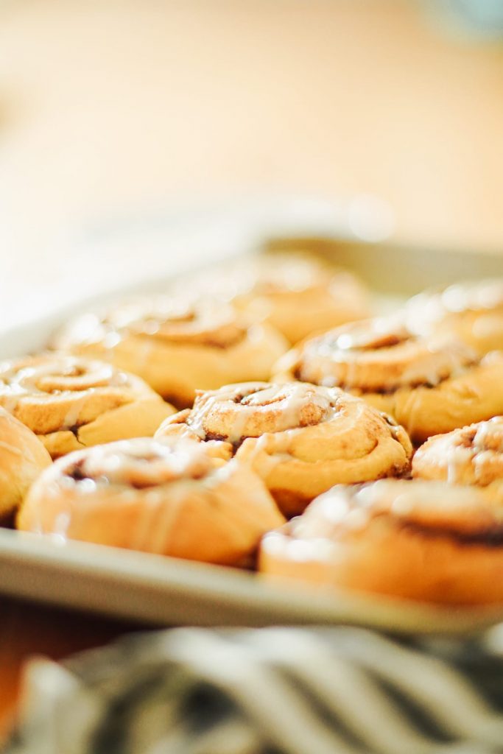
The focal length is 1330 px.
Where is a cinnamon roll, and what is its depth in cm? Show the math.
Pixel: (153, 501)
Edges: (31, 490), (282, 516)
Size in pixels = √((282 - 31)² + (516 - 490)²) = 252 px
Physical size ≈ 8.2 cm
Distance from the camera = focal length · physical size / size in pixels = 1330 · 8.2 / 252 = 43.3 cm
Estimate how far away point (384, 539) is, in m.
0.40
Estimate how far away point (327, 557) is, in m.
0.40
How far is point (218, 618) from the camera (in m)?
0.38
